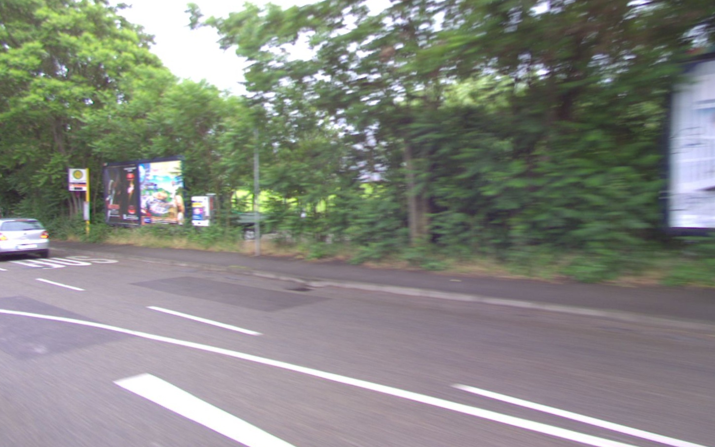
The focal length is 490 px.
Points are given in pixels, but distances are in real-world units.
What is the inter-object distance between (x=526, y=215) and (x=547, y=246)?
922mm

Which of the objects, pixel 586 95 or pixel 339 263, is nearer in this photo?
pixel 586 95

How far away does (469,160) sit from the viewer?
9475 mm

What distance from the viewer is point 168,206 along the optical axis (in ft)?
63.3

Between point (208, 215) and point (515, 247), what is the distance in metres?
11.3

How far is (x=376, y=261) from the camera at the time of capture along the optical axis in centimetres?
1118

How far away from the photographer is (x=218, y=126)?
1761cm

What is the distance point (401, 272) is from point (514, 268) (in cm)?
233

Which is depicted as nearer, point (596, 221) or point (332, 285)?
point (596, 221)

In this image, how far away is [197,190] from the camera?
1826cm

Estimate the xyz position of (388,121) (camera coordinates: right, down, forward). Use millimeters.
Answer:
(747, -2379, 11611)

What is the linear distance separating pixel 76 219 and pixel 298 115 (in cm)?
1630

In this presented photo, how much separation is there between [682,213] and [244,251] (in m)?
12.2

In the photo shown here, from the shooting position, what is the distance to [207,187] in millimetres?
18340

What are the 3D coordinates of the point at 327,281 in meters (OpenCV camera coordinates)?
(-0.64, 1.19, 10.51)

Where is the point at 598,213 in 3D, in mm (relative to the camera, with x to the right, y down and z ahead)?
(4288, -162, 8591)

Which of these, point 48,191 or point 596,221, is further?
point 48,191

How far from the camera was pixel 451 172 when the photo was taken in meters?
10.3

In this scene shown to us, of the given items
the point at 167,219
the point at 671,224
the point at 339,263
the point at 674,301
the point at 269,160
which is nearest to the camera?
the point at 674,301

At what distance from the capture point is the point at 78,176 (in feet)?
77.5

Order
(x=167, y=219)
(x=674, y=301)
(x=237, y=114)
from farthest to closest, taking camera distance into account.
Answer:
(x=167, y=219), (x=237, y=114), (x=674, y=301)

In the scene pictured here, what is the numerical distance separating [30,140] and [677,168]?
32.4 meters

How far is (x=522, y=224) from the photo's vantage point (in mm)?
9091
